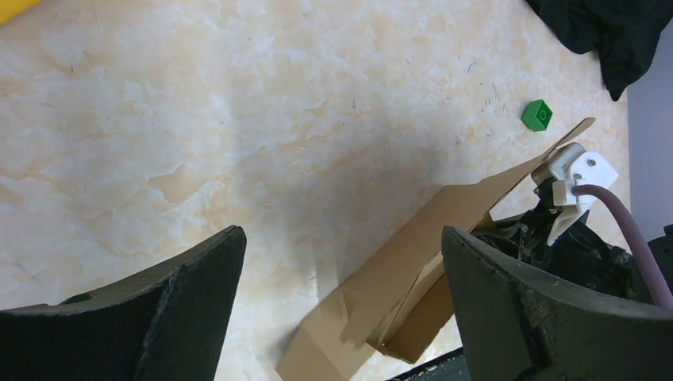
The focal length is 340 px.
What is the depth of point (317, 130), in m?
0.34
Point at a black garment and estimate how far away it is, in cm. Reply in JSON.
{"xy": [610, 27], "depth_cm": 53.9}
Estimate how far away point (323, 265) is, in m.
0.35
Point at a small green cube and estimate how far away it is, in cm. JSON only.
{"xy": [536, 118], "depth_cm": 47.2}
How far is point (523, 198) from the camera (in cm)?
49.6
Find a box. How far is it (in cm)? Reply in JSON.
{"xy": [377, 299], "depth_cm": 29.5}
